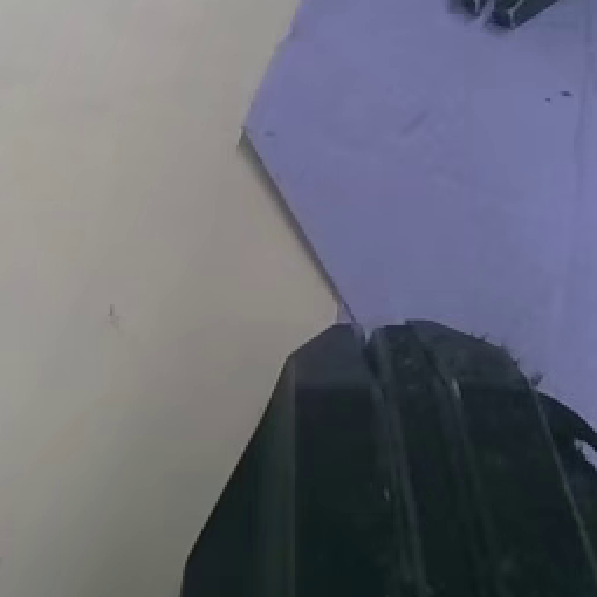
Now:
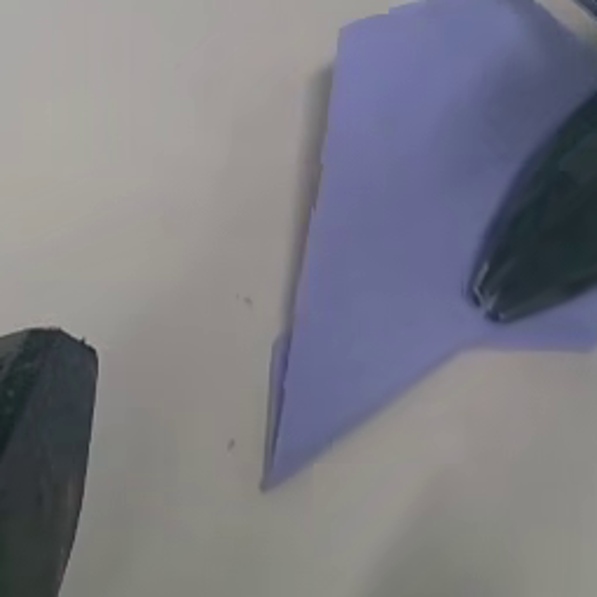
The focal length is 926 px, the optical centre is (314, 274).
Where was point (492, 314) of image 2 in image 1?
moved
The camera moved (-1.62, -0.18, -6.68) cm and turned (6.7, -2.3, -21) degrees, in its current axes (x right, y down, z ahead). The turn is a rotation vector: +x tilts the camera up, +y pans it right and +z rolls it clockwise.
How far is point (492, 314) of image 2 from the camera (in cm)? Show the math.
Match in image 1: it moved, so can't triangulate
Depth by eye ≈ 18.3 cm
